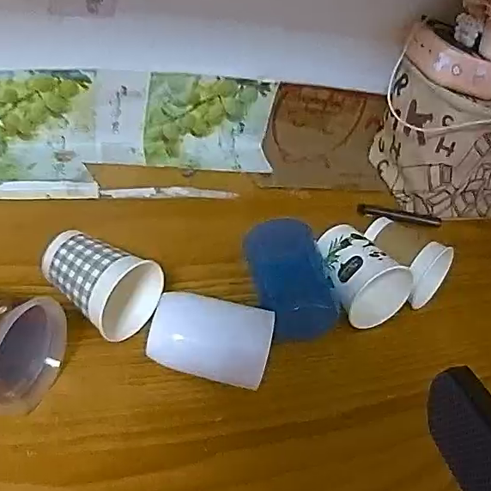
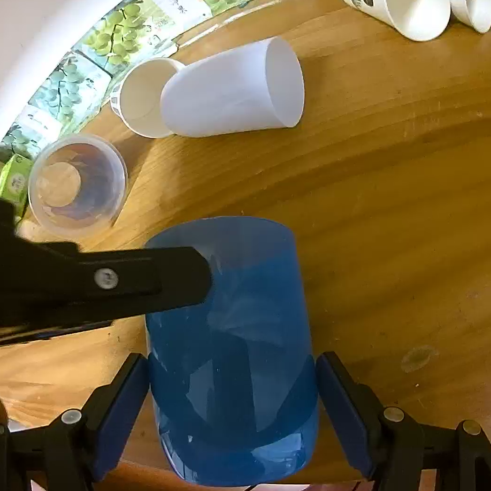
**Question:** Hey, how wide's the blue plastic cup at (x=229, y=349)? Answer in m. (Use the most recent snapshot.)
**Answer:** About 0.061 meters.

